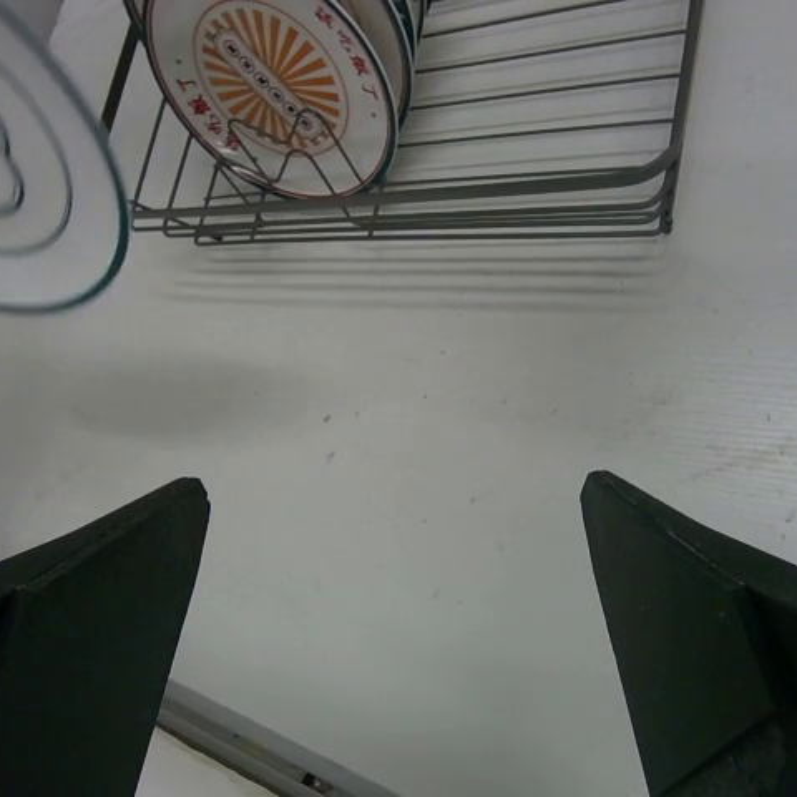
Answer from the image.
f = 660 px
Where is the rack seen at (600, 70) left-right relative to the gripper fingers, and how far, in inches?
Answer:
Right 5.0 in.
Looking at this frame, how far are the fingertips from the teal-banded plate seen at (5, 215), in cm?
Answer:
Approx. 23.4 cm.
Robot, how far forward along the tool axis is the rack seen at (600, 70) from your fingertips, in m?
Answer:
Approx. 0.362 m.
